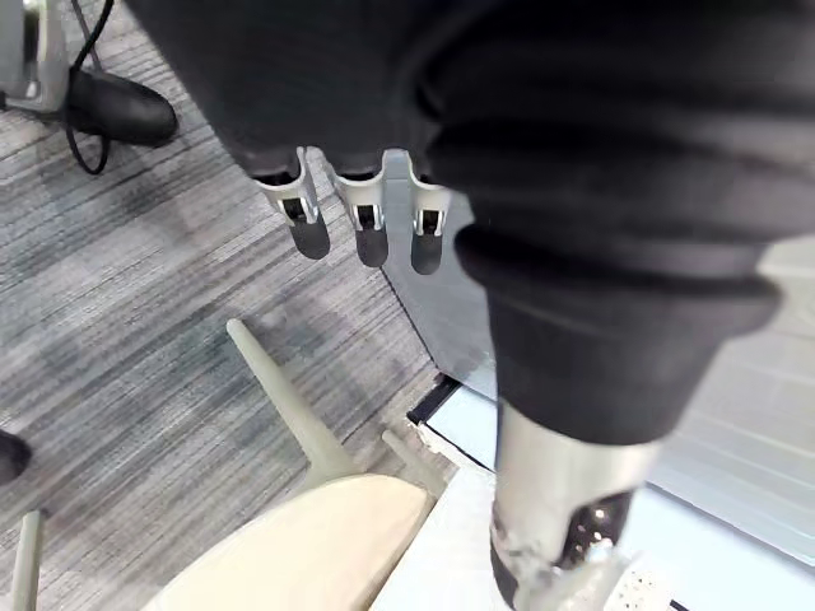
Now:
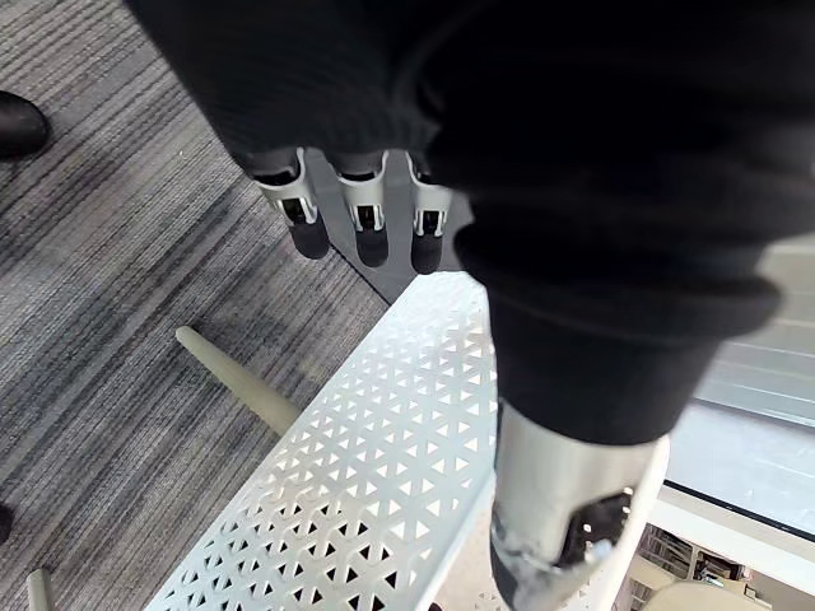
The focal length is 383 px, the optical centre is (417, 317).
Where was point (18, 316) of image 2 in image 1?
[99, 275]
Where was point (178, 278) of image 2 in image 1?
[244, 275]
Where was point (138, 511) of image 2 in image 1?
[141, 480]
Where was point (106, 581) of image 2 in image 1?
[91, 540]
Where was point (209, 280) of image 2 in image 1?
[269, 283]
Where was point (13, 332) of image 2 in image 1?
[90, 288]
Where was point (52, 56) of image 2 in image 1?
hidden
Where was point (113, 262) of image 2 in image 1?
[194, 248]
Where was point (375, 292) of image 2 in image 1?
[413, 329]
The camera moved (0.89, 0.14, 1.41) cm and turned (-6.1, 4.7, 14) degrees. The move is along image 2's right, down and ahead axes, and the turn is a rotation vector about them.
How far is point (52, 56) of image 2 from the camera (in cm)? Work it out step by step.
In image 1: hidden, so can't triangulate
Estimated depth ≈ 43.4 cm
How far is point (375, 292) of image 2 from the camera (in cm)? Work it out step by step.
In image 1: (413, 329)
Lens distortion: small
Without the rotation = (413, 329) rotated by (6.1, -4.7, -14) degrees = (380, 293)
Parallax in x = 380 − 375 = 5 px, too small to triangulate
Estimated depth ≈ 78.5 cm
